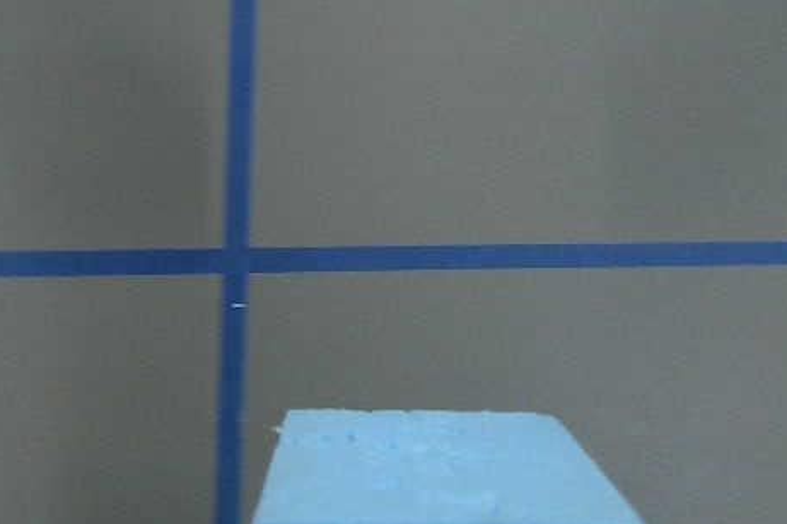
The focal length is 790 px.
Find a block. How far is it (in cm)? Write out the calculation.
Pixel: (384, 490)
Edges: (263, 490), (617, 490)
Size in the image = 617 − 263 = 354 px
Real size ≈ 5.8 cm
Distance from the camera = focal length × real size / size in the image = 790 × 5.8 / 354 = 12.9 cm
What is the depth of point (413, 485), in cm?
12.8
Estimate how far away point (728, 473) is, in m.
0.34
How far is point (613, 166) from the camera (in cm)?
32.7
